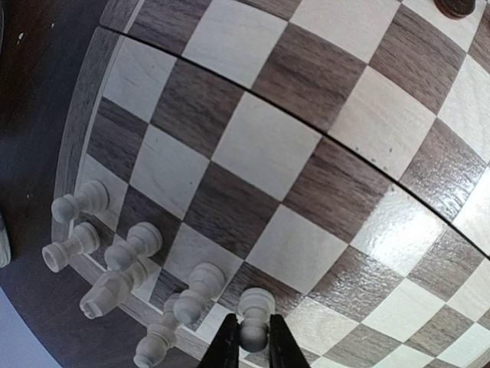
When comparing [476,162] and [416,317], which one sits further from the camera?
[416,317]

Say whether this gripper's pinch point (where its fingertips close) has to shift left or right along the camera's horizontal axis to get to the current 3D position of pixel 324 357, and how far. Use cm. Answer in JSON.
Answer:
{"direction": "right", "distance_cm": 3.6}

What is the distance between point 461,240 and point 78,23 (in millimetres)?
240

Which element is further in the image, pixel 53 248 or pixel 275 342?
pixel 53 248

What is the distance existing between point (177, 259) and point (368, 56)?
113 mm

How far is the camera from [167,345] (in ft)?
0.306

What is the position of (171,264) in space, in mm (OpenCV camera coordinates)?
(-38, 34, 114)

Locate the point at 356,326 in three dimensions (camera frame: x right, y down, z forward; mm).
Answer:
(48, 62, 101)

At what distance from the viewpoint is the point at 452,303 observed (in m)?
0.088

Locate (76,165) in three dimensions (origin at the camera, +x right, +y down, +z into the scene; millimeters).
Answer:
(-92, -14, 113)

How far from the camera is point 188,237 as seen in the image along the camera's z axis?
0.107 m

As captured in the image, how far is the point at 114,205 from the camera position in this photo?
0.112 meters

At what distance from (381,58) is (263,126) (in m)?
0.048

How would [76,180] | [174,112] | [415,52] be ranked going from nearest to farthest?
1. [415,52]
2. [174,112]
3. [76,180]

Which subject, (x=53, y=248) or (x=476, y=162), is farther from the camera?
(x=53, y=248)

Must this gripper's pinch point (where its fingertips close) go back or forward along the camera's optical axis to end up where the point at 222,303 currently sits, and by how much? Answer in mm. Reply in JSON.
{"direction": "forward", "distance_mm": 20}

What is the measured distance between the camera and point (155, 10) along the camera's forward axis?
83 mm

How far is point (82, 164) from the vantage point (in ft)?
0.365

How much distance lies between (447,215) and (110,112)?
147 millimetres

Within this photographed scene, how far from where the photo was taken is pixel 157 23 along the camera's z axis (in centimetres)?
8.4

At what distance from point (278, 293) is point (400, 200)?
0.207ft

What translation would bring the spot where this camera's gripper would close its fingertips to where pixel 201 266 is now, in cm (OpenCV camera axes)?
(-2.3, -2.1, 1.3)

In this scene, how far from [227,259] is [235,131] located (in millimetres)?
52

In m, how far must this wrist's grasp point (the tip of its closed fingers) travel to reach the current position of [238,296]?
0.019

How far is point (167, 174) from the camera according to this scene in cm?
10.1

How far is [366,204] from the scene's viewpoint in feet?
0.284

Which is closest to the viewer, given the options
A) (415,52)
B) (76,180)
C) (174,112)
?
(415,52)
